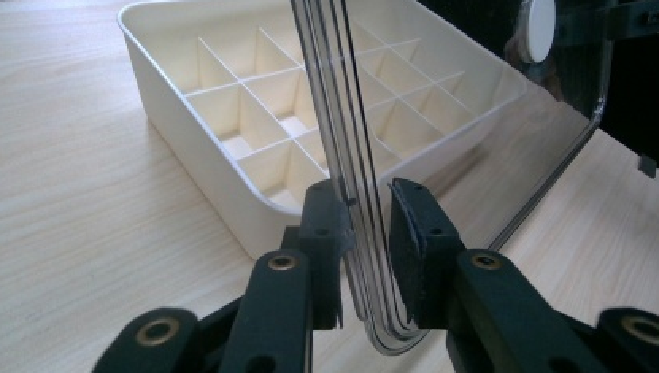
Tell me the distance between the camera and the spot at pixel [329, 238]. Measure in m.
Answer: 0.078 m
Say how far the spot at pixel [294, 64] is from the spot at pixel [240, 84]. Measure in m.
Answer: 0.060 m
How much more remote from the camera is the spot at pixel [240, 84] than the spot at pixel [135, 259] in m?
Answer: 0.048 m
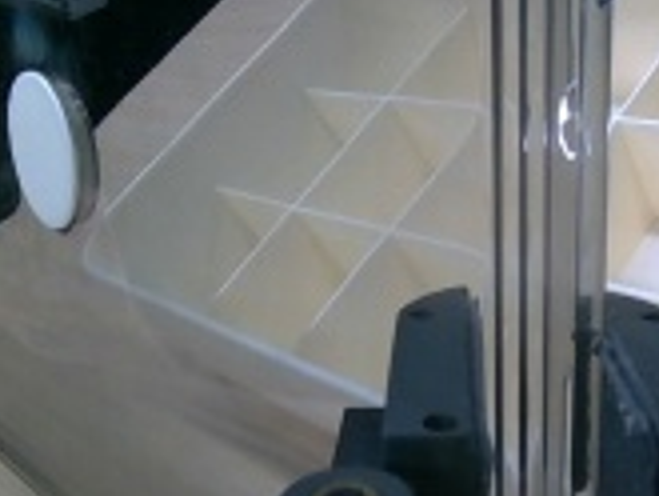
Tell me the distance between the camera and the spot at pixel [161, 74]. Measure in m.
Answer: 0.190 m
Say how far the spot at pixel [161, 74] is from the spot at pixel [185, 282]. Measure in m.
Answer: 0.045 m
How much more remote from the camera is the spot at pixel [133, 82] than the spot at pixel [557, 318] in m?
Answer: 0.115 m
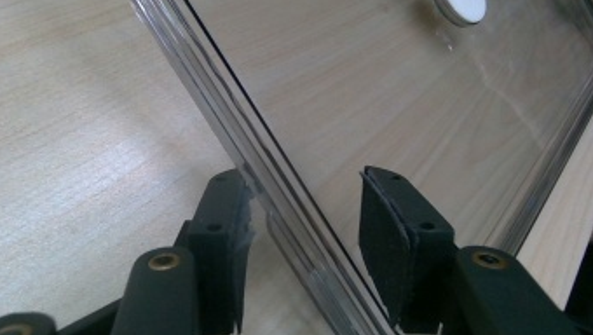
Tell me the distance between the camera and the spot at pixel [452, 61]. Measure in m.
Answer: 0.203 m
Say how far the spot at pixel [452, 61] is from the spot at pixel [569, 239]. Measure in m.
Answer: 0.103 m
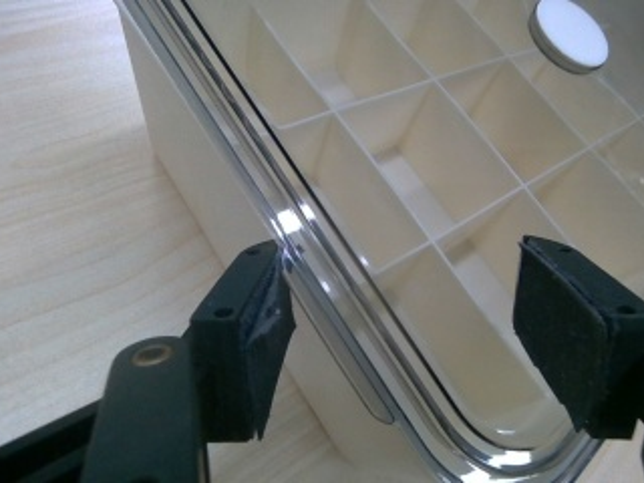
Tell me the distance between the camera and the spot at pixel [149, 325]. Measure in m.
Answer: 0.166 m
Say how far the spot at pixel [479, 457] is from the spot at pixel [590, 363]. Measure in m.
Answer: 0.030 m
